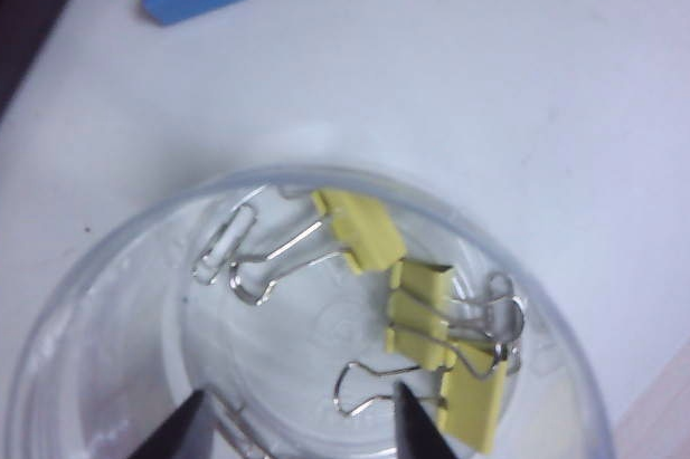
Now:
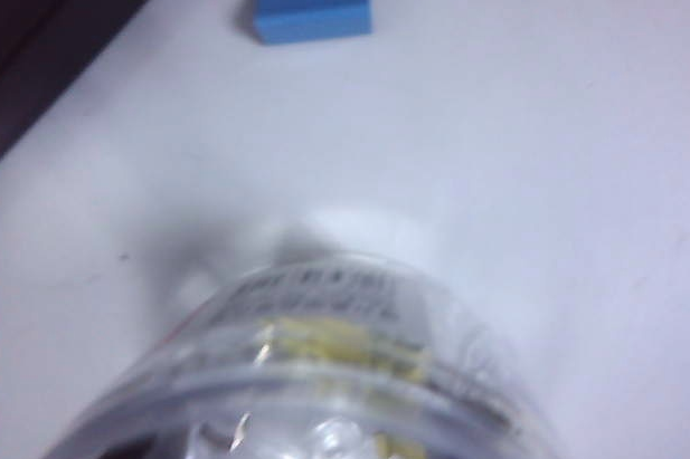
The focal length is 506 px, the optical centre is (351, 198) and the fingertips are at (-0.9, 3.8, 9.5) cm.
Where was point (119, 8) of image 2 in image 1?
[41, 19]
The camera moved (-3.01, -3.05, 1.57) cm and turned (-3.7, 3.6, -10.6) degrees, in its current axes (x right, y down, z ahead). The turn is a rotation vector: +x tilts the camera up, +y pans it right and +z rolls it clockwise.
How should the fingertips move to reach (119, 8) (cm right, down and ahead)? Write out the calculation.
Match in image 1: (41, 19)
Lens distortion: small
Without the rotation = (41, 19) rotated by (3.7, -3.6, 10.6) degrees = (30, -88)
Parallax in y = -88 - 8 = -96 px
Pixels from centre = -88 - 198 = -286 px
Depth = (focal length · move down - pixels from centre · move ahead) / parallax = (506 · (-3.05) - (-286) · 1.57) / (-96) = (-1543.3 - (-449.02)) / (-96) = -1094.28 / (-96) = 11.4 cm
Right of the camera = (x - centre x) · depth / focal length = (119 - 351) · 11.4 / 506 = -5.2 cm
Down from the camera = (y - centre y) · depth / focal length = (8 - 198) · 11.4 / 506 = -4.3 cm
Offset = (right, down, depth) - fingertips = (-5.2, -4.3, 11.4) - (-0.9, 3.8, 9.5) = (-4.3, -8.1, 1.9) cm
Between the fingers? no
